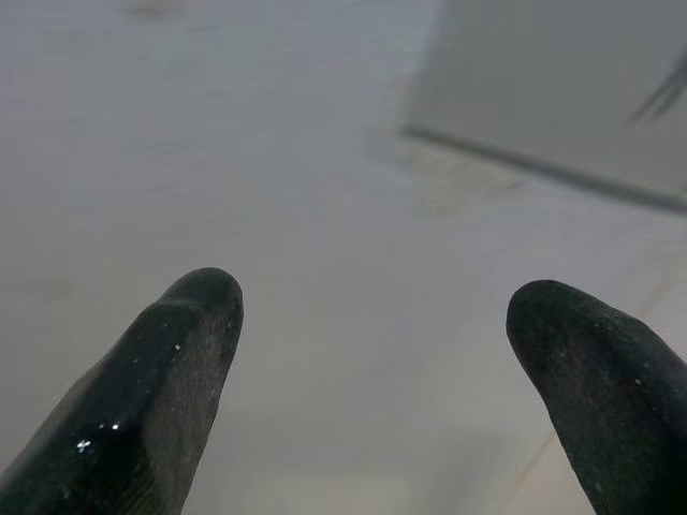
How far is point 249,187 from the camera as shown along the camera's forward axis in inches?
11.50

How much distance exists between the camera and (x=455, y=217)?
0.32 m

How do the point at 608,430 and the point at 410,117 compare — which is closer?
the point at 608,430

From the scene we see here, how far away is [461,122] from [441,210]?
0.06 m

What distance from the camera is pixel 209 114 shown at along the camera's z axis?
0.26 m

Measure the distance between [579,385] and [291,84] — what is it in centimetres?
23.4

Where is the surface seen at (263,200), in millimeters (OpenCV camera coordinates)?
(-58, -38, 298)

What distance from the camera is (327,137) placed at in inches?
11.00

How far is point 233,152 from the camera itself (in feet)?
0.91

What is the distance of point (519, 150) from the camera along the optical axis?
29.6cm

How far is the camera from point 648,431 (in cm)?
6.1

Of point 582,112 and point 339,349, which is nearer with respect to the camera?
point 582,112

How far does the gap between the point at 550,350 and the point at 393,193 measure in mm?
228

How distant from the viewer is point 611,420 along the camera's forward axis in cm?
6.8

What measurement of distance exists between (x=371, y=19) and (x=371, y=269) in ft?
0.56

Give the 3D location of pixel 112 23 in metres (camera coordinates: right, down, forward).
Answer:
(-0.127, -0.125, 0.232)

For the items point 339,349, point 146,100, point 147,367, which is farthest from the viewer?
point 339,349

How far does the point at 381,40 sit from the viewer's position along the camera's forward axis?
251mm

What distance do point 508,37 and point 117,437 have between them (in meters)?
0.28

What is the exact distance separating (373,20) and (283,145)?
0.293 ft

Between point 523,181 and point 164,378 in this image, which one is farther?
point 523,181

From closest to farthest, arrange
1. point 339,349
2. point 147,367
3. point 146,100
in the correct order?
point 147,367, point 146,100, point 339,349

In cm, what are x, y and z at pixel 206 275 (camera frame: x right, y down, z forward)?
(-3.0, 0.4, 9.3)
